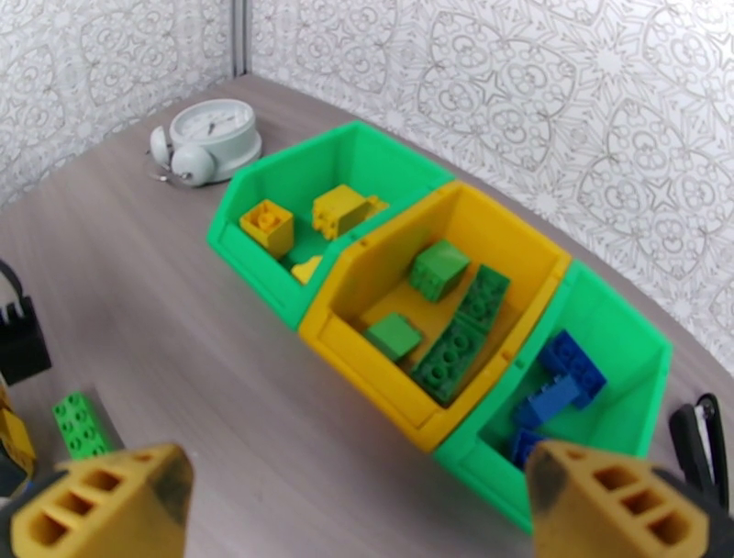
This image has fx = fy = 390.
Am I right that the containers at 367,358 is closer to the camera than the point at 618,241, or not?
Yes
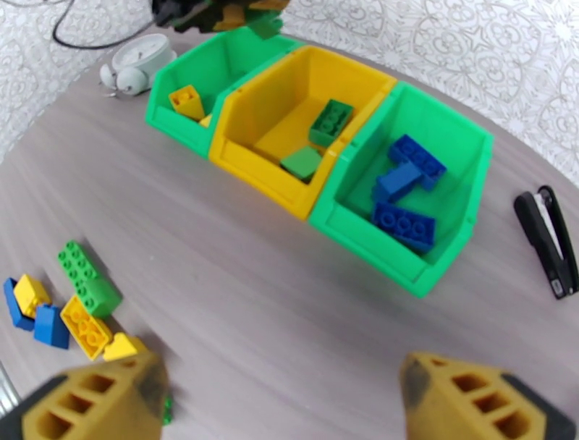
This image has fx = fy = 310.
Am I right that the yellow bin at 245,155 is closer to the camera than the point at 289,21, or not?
Yes
